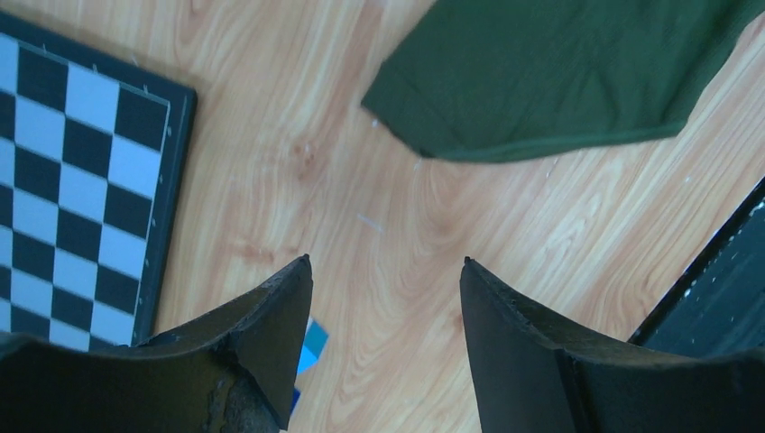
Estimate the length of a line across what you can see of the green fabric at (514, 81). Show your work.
Actual span: about 18.8 cm
Edges: (373, 81), (708, 81)
Span in the image = 708 - 373 = 335 px
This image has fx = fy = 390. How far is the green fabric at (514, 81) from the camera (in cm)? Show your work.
Depth = focal length * actual span / span in the image = 390 * 18.8 / 335 = 21.9 cm
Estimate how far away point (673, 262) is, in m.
0.27
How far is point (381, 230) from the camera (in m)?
0.29
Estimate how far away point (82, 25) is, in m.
0.27
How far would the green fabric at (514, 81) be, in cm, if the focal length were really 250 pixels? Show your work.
Depth = focal length * actual span / span in the image = 250 * 18.8 / 335 = 14.0 cm
